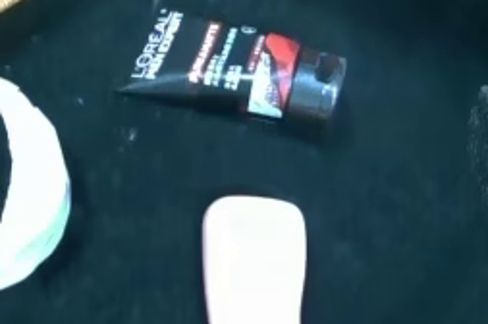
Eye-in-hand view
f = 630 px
Q1. Please work out how wide the tube located at x=232, y=68 is.
A. 5 cm B. 8 cm
A1. A.

Q2. wondering how long the tube located at x=232, y=68 is
A. 7 cm B. 37 cm C. 12 cm D. 21 cm
A2. C.

